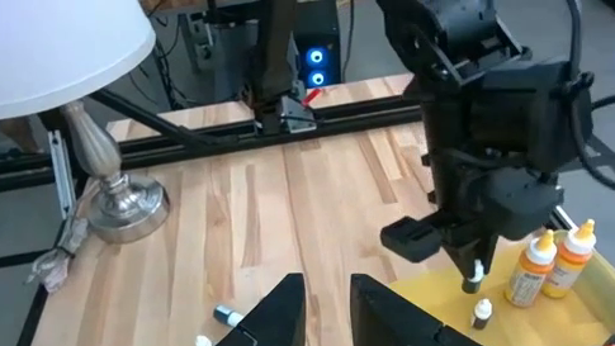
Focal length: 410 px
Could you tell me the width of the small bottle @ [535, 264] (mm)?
32 millimetres
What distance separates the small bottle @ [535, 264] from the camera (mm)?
449 millimetres
